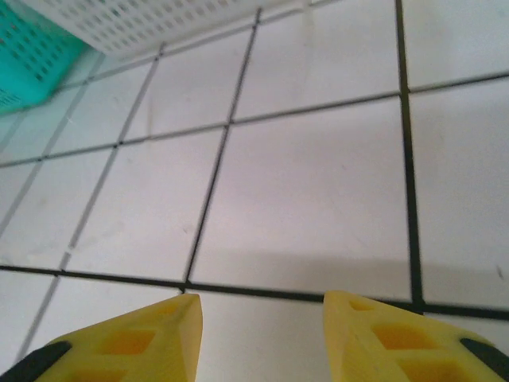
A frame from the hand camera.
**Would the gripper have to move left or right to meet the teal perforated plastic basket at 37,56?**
left

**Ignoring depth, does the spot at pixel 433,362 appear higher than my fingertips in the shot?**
no

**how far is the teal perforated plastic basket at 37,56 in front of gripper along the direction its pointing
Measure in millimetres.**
about 280 mm

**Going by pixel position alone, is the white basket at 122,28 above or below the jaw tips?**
above

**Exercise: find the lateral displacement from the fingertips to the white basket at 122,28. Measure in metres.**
left: 0.114 m

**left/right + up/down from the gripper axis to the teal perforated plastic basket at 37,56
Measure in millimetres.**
left: 225 mm; up: 57 mm

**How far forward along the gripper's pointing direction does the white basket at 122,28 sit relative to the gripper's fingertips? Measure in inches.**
about 9.1 in

